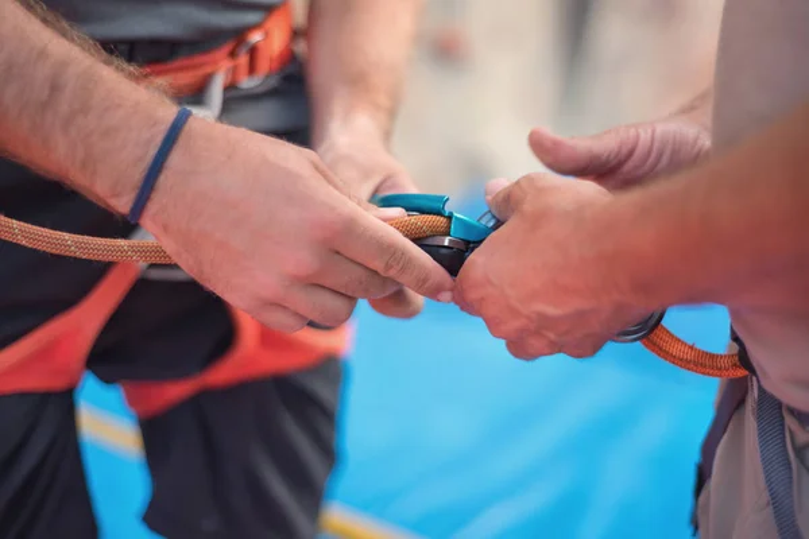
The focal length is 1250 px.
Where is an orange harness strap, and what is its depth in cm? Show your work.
Location: (243, 363)
Opposite edges: (127, 400), (351, 330)
Span in the image = √((351 − 127)² + (400 − 330)²) = 235 px
True span ≈ 16.3 cm
Depth = focal length × true span ÷ span in the image = 1250 × 16.3 ÷ 235 = 86.7 cm
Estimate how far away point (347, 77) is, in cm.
86.7
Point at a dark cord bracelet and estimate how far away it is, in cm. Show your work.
Location: (158, 165)
Opposite edges: (130, 221), (185, 108)
Span in the image = √((185 − 130)² + (221 − 108)²) = 126 px
True span ≈ 6.6 cm
Depth = focal length × true span ÷ span in the image = 1250 × 6.6 ÷ 126 = 65.5 cm
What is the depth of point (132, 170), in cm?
66.2
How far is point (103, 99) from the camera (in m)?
0.67
